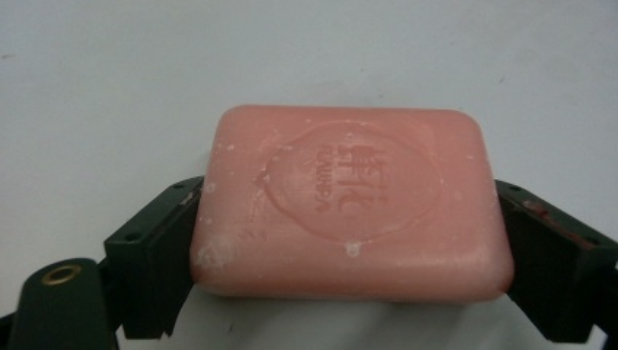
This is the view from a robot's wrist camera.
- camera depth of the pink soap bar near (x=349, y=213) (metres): 0.072
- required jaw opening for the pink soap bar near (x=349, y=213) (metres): 0.048
